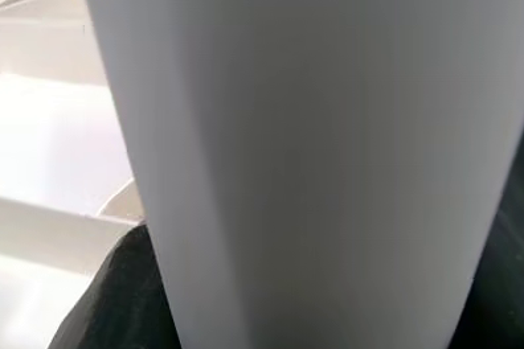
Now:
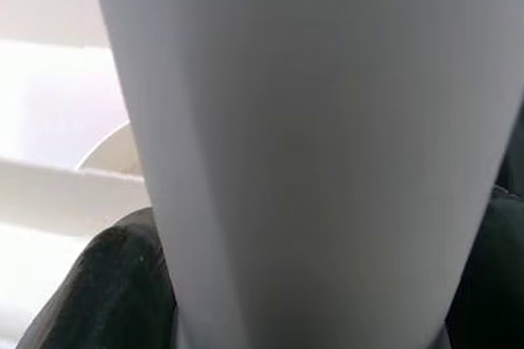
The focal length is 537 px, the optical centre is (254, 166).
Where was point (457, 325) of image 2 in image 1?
on the gripper
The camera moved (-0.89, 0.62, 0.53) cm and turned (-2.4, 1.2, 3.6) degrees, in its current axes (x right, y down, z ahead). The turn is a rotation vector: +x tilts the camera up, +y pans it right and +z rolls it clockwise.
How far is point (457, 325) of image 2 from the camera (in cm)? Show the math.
Match in image 1: it moves with the camera, so can't triangulate
Depth by eye: about 6.2 cm
